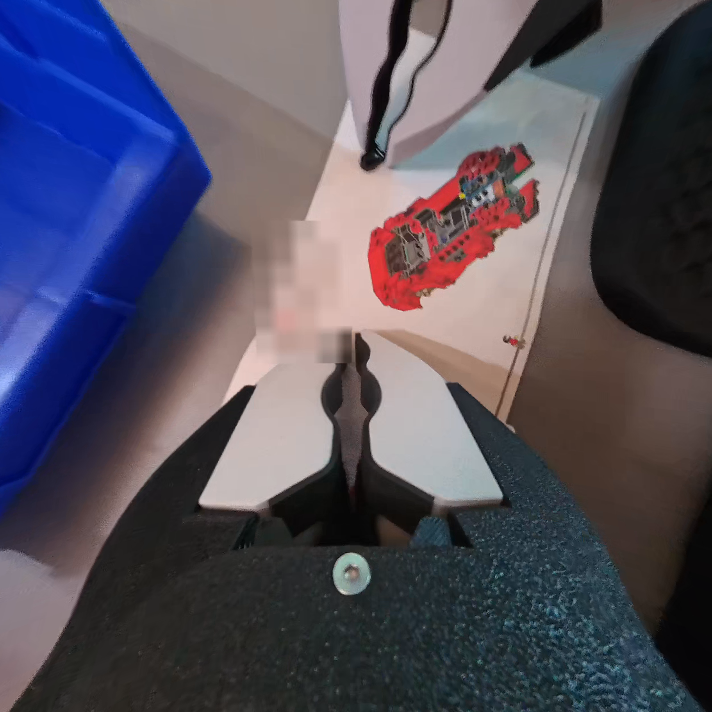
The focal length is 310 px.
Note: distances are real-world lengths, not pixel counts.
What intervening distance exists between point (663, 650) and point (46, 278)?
0.30 meters

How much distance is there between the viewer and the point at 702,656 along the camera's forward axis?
0.477 feet

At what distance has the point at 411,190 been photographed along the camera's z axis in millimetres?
163

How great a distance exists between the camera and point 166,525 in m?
0.06

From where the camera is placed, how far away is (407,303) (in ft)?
0.52

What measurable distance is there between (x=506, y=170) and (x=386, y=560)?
190 millimetres

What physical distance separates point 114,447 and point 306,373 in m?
0.12

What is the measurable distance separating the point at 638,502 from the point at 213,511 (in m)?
0.20

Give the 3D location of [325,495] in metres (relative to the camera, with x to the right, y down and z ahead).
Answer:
(-0.007, 0.032, 0.071)

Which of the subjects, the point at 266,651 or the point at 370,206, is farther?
the point at 370,206

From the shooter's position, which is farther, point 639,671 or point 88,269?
point 88,269

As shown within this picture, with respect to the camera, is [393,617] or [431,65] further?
[431,65]

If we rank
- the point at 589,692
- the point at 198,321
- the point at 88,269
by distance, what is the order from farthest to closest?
the point at 198,321
the point at 88,269
the point at 589,692

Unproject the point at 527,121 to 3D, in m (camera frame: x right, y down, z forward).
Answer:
(0.092, -0.125, 0.169)

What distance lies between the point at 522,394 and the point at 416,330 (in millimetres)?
64

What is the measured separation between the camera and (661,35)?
0.17m

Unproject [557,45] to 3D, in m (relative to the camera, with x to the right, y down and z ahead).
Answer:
(0.073, -0.113, 0.115)

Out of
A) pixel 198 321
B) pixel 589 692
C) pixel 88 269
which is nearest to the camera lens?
pixel 589 692

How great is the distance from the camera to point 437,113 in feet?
0.41

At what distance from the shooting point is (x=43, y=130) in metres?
0.15

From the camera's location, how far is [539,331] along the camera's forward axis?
0.536ft

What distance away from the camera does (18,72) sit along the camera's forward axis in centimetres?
11.5

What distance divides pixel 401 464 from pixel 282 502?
2.7 centimetres
